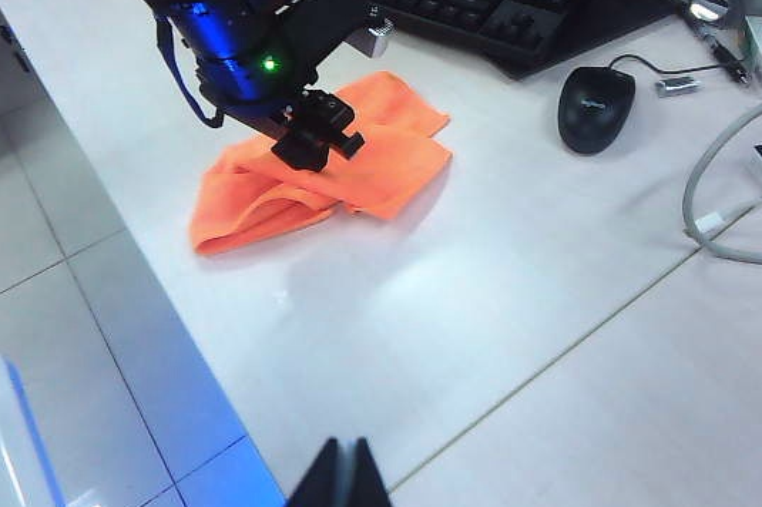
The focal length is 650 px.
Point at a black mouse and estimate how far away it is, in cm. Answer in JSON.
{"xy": [598, 96], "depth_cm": 56.7}
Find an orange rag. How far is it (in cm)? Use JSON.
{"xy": [252, 197], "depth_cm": 52.2}
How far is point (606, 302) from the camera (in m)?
0.47
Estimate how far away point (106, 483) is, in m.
1.17
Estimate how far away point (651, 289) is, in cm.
47.7
